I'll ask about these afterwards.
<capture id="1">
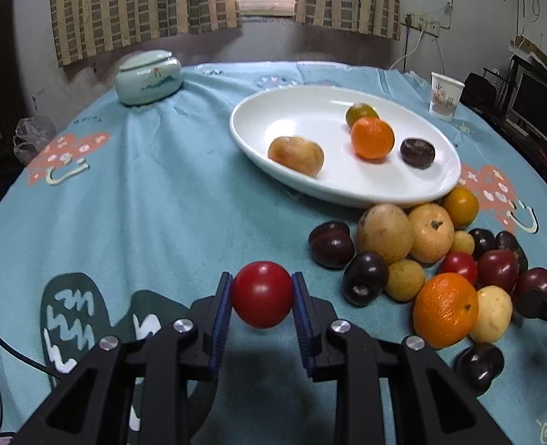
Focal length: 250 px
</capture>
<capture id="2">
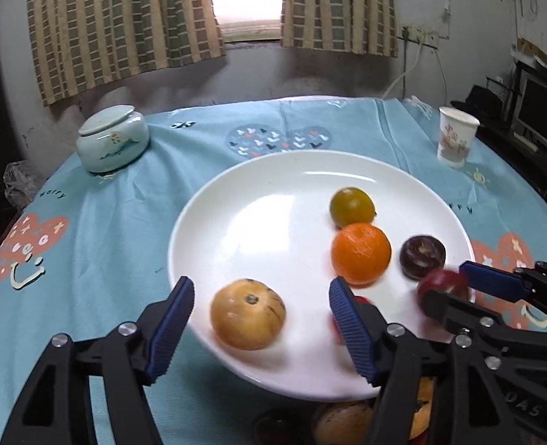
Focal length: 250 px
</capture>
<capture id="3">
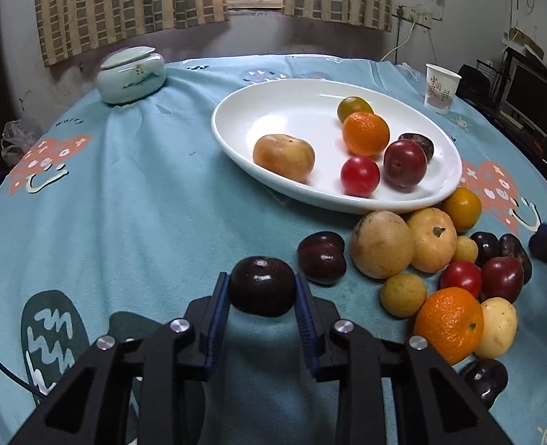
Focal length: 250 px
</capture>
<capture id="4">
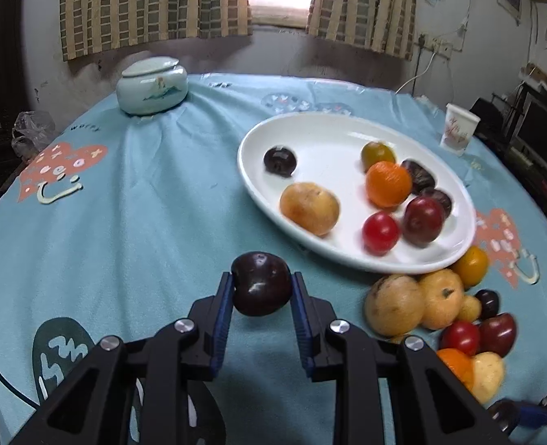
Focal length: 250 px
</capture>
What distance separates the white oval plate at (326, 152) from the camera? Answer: about 29.6cm
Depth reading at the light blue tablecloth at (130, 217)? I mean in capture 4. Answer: about 19.6cm
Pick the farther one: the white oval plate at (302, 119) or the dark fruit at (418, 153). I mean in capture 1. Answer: the white oval plate
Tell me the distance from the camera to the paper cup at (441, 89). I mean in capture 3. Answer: about 32.6cm
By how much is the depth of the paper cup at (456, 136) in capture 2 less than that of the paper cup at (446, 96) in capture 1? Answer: 5.0cm
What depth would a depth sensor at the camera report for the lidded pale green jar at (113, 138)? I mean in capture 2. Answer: about 31.3cm
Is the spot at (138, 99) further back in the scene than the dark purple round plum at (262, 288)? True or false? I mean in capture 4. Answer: true
